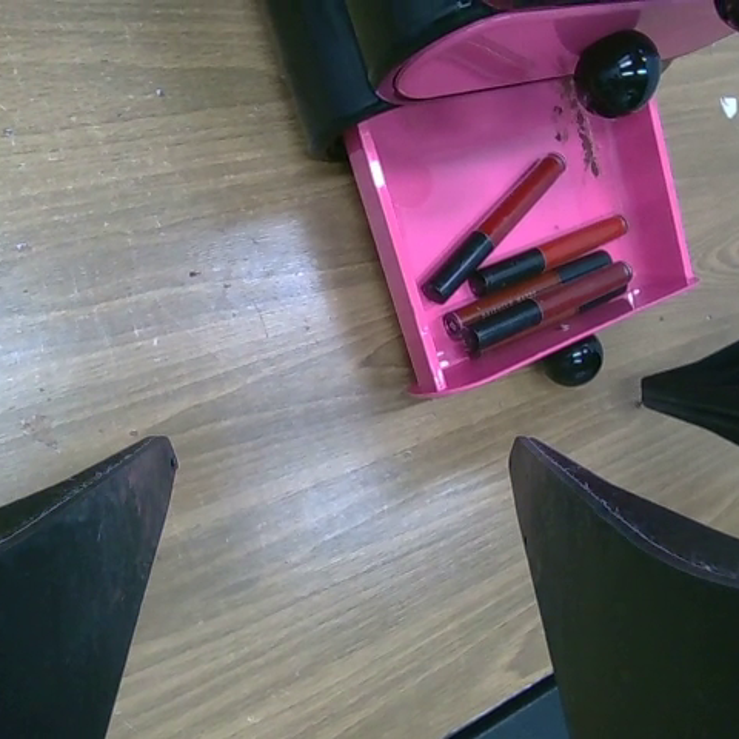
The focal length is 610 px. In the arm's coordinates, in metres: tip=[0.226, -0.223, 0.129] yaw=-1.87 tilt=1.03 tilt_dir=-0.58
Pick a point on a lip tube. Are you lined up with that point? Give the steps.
Lip tube: pixel (562, 250)
Where the gripper would land if it went straight down: (235, 445)
Gap right in the picture: about 0.156 m
Gap up in the picture: about 0.097 m
Picture right, in the arm's axes = (cos(yaw), sin(yaw)) = (cos(-1.87), sin(-1.87)) = (-0.295, -0.956)
Picture up, in the arm's axes = (-sin(yaw), cos(yaw)) = (0.956, -0.295)
Move = gap right * picture right + gap up * picture up = 0.156 * (-0.295, -0.956) + 0.097 * (0.956, -0.295) = (0.047, -0.178) m
Goal = tip + move = (0.226, -0.223) + (0.047, -0.178) = (0.273, -0.401) m
Distance to move = sqrt(0.047^2 + (-0.178)^2) = 0.184 m
Lined up (within 0.02 m)? 0.184 >= 0.02, so no
